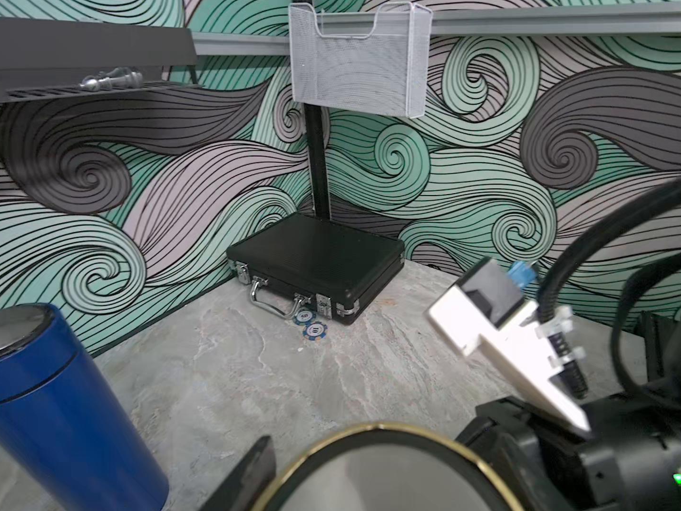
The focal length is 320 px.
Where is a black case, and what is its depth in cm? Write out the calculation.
Position in the image: (325, 261)
Edges: (236, 243), (384, 285)
Size in the image = sqrt((384 - 236)^2 + (285 - 243)^2) = 154 px
Physical size: about 31.1 cm
Depth = focal length * physical size / size in the image = 320 * 31.1 / 154 = 64.6 cm
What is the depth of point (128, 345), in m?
0.510
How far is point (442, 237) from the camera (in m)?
0.729
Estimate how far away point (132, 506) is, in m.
0.294
